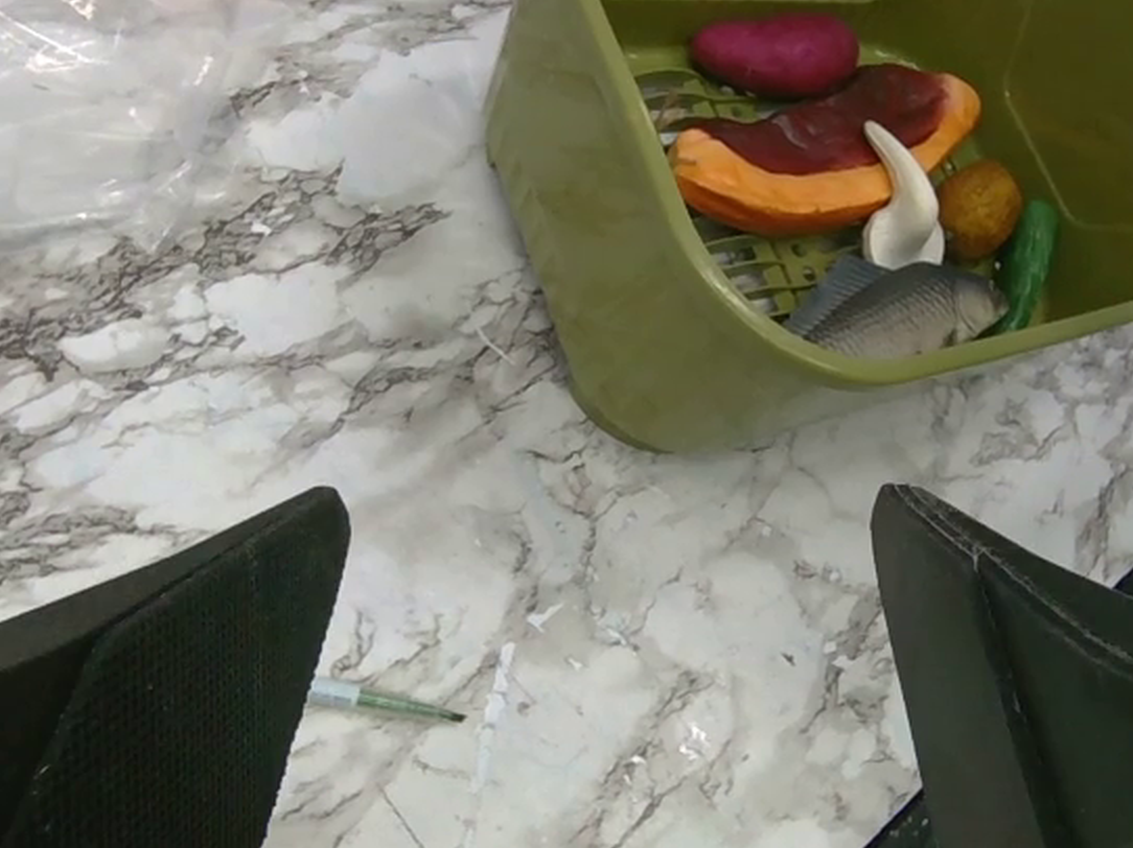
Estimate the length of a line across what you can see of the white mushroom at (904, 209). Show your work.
Real size ≈ 6.8 cm
Opposite edges: (904, 147), (904, 264)
Apparent size = 264 - 147 = 117 px
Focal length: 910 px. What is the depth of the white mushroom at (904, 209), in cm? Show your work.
Depth = focal length × real size / apparent size = 910 × 6.8 / 117 = 52.9 cm
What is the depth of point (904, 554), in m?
0.142
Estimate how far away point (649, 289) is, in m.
0.344
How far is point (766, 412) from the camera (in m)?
0.373
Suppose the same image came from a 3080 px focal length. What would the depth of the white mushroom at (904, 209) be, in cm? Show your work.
Depth = focal length × real size / apparent size = 3080 × 6.8 / 117 = 179.0 cm
